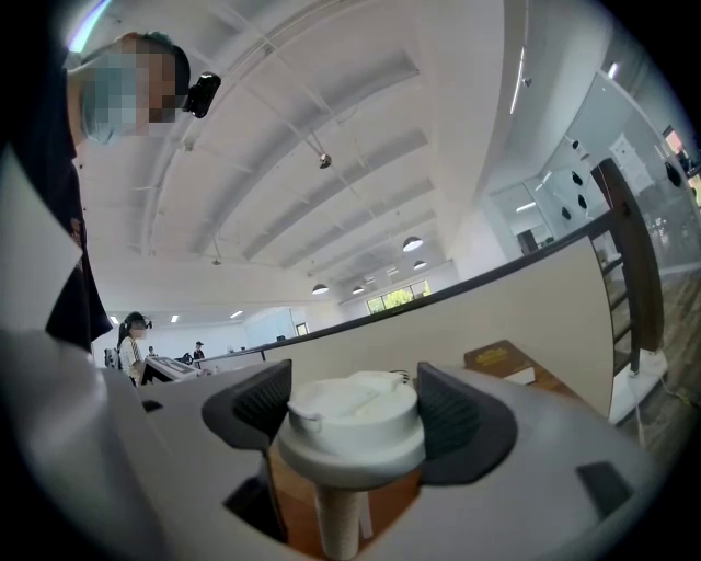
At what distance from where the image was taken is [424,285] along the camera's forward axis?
217.78 inches

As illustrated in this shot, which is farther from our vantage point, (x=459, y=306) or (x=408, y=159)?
(x=408, y=159)

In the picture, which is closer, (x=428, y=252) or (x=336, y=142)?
(x=336, y=142)

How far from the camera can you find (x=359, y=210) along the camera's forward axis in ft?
13.874

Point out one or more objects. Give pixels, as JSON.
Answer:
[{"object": "lid", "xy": [352, 430]}]

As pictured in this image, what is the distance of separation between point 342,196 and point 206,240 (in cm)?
332.5

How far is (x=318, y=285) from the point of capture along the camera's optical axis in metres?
5.134

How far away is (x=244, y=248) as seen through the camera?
13.496ft

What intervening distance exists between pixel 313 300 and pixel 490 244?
18.252 feet

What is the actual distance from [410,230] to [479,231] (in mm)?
2500

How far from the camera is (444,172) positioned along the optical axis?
2.710m

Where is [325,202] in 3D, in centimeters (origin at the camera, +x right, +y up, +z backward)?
(-63.4, 183.4, -354.0)

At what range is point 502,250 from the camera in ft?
7.560

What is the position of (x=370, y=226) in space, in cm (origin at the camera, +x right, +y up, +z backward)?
(51.0, 165.4, -472.8)

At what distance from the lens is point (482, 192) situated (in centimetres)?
204.7

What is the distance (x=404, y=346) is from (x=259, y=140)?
10.136ft

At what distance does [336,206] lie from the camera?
3.840 metres
